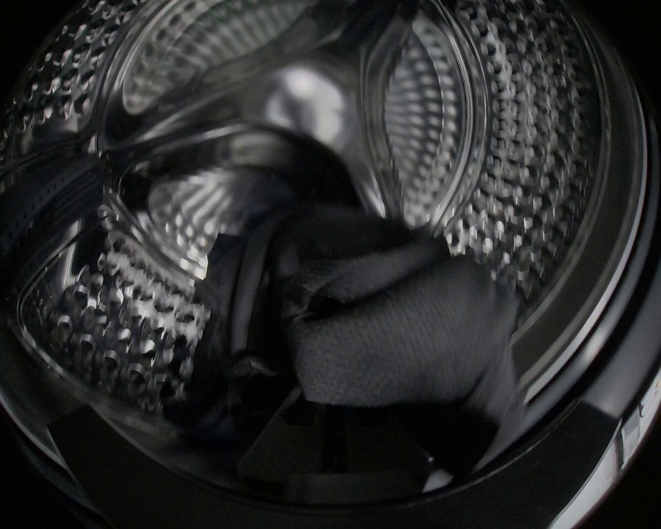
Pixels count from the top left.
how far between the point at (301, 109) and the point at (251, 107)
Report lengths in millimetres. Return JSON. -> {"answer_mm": 46}
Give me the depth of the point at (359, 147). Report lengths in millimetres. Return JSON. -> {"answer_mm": 160}
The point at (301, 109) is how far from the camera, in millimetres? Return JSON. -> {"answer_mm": 129}
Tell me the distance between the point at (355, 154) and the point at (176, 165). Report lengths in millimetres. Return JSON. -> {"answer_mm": 188}
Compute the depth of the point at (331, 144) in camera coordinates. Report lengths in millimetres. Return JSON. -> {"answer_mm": 156}
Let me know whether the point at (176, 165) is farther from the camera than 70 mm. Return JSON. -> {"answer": true}
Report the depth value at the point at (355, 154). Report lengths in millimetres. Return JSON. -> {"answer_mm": 164}
